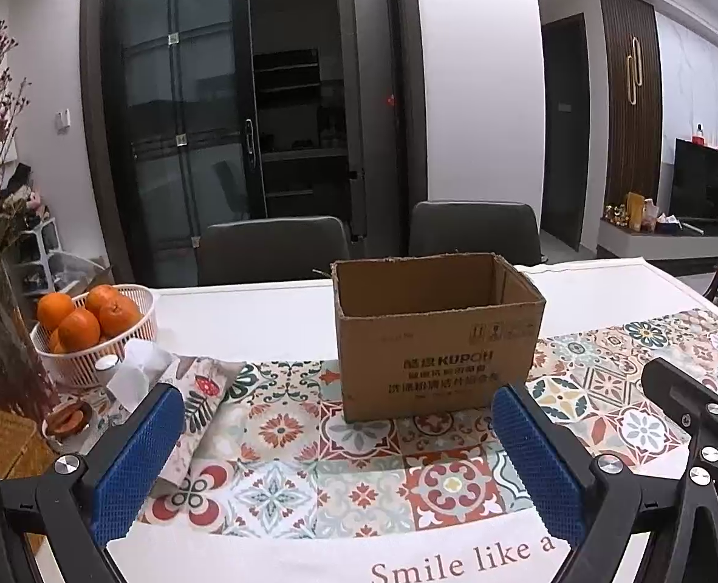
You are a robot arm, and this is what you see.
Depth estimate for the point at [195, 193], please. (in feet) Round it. The camera is 5 feet from the point at [195, 193].
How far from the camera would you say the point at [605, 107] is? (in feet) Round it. The camera is 7 feet from the point at [605, 107].
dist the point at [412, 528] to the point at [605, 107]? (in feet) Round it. Roughly 10 feet.
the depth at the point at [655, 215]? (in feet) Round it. Roughly 7 feet from the viewpoint.
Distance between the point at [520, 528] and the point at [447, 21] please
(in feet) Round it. approx 5 feet
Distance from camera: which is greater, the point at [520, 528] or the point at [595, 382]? The point at [595, 382], it's more distant.
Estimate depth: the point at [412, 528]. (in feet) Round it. The camera is 1 foot from the point at [412, 528].
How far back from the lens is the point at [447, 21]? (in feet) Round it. Looks like 4 feet.
